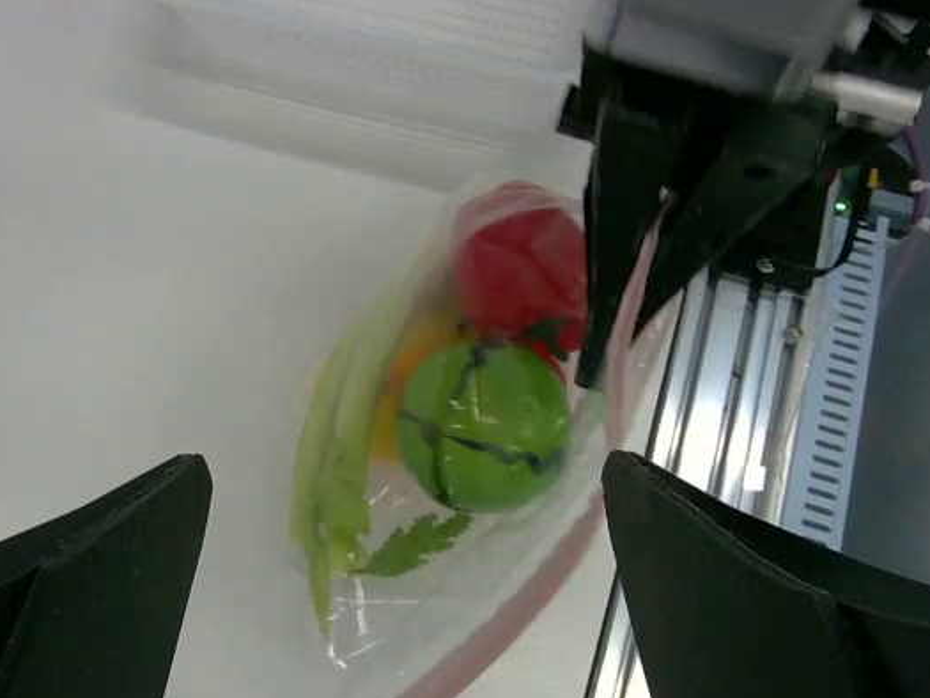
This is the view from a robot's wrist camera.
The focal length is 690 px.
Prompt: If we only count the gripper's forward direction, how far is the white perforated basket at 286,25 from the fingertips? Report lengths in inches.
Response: 15.3 in

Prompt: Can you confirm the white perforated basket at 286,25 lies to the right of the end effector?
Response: No

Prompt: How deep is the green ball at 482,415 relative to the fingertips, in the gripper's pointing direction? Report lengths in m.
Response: 0.108 m

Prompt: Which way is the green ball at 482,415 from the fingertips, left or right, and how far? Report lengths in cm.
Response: 3.6 cm right

